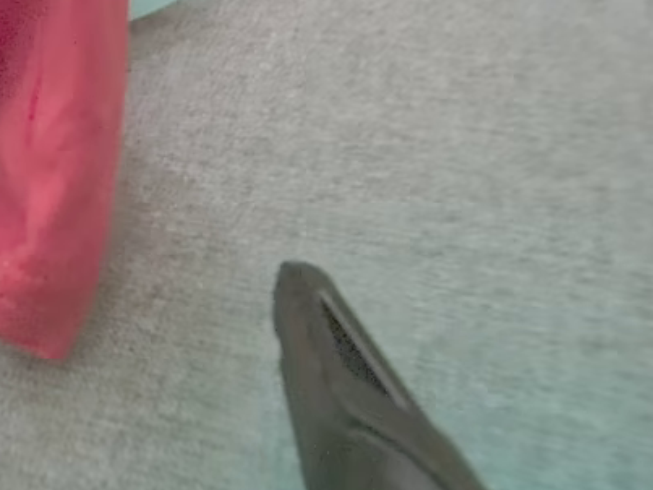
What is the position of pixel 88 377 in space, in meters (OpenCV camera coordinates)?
(-0.036, 0.020, 0.119)

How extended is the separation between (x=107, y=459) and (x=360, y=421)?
0.148ft

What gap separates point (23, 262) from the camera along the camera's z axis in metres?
0.106

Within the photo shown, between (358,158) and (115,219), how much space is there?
0.148 feet

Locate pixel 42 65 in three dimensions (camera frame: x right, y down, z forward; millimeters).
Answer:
(-37, -24, 102)

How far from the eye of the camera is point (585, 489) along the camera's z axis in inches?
4.56

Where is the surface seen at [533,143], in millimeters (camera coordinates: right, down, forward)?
(35, -18, 156)

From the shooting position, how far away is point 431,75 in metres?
0.167

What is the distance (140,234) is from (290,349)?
50 mm

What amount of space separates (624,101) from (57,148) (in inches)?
4.26

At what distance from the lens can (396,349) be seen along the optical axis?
0.126m

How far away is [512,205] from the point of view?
14.5 centimetres

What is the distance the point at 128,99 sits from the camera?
0.158m

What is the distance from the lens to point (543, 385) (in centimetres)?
12.4

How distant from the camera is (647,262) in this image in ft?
0.458

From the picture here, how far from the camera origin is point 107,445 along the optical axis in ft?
0.369

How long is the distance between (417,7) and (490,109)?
0.116ft

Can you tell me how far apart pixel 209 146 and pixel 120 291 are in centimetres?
3.6
